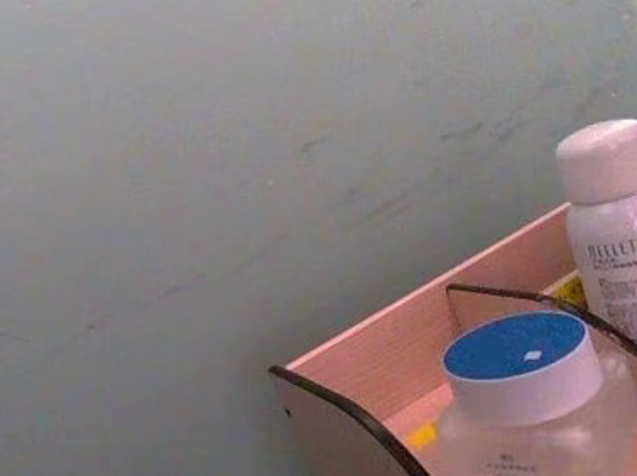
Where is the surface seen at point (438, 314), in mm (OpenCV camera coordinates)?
(68, 45, 395)

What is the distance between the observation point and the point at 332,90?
40.0 cm

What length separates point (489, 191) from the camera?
466mm

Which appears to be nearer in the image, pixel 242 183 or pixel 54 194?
pixel 54 194

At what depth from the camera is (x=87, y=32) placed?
0.333 metres

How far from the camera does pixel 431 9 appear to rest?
422 millimetres

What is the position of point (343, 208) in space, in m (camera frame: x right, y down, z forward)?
(0.014, -0.018, 0.415)

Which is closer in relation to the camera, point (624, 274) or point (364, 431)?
point (364, 431)

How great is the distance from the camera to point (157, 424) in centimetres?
38.1

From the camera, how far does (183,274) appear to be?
37.5 cm

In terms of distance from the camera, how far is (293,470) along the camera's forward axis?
0.433 m

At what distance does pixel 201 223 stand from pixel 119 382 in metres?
0.102

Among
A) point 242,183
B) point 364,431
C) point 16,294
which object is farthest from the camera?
point 242,183

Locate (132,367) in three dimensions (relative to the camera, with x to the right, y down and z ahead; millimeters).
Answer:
(-106, 74, 369)

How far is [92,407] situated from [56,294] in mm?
70

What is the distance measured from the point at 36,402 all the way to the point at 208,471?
0.384ft

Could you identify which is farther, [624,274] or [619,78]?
[619,78]

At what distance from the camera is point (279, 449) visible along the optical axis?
42.5cm

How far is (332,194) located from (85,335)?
0.548 feet

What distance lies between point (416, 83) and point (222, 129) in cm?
12.9

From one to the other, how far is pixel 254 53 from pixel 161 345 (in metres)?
0.173

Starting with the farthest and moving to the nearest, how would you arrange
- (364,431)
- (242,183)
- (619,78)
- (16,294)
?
(619,78) > (242,183) > (16,294) > (364,431)

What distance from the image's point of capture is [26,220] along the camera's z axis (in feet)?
1.086
